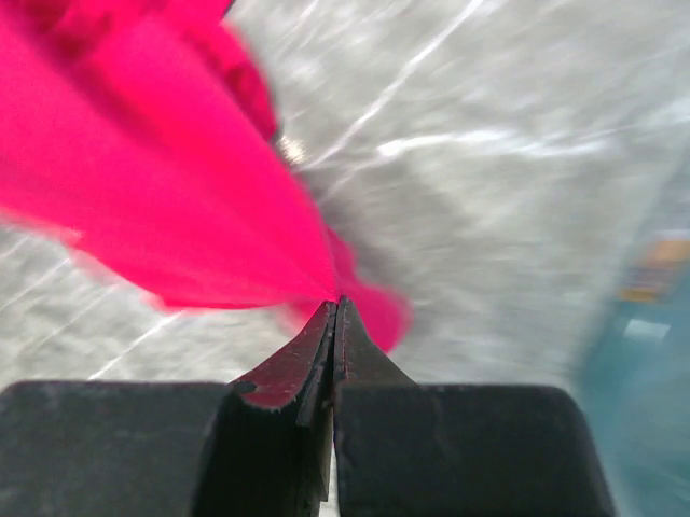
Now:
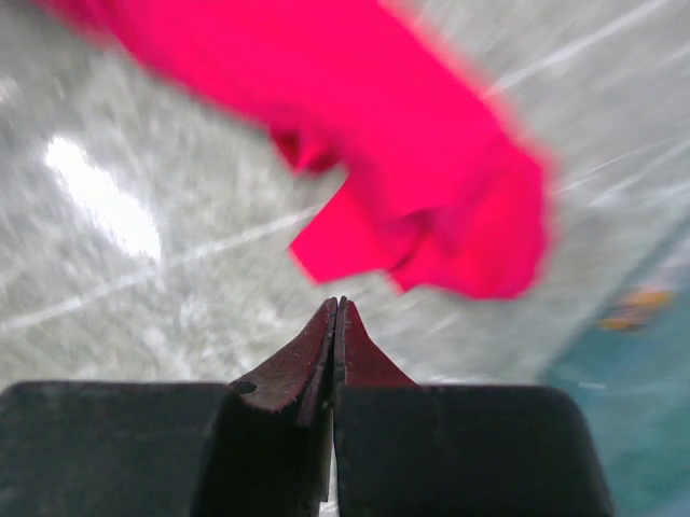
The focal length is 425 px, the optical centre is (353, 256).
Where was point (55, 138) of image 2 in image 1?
out of view
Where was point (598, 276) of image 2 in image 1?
[608, 238]
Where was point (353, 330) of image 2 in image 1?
on the gripper
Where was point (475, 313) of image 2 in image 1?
[469, 320]
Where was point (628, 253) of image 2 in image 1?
[638, 201]
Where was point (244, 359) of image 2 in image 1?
hidden
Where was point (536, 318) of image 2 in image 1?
[544, 306]
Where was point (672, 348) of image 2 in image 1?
out of view
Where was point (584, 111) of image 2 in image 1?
[531, 53]
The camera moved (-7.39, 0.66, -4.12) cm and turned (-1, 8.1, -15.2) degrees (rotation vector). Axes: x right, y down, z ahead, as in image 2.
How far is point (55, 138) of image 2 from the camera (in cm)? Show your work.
Same point in image 1: out of view, so can't triangulate
Depth ≈ 29.3 cm
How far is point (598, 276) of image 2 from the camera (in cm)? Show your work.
Same point in image 1: (608, 238)
Lens distortion: small
Corrected for the turn = (608, 238) rotated by (1, -8.1, 15.2) degrees = (530, 287)
Disparity in x = 530 − 598 = -68 px
Pixels from centre = 530 − 353 = 177 px
Depth = (focal length × move right − pixels from centre × move ahead) / disparity = (425 × (-7.39) − 177 × (-4.12)) / (-68) = (-3140.75 − (-729.24)) / (-68) = -2411.51 / (-68) = 35.5 cm
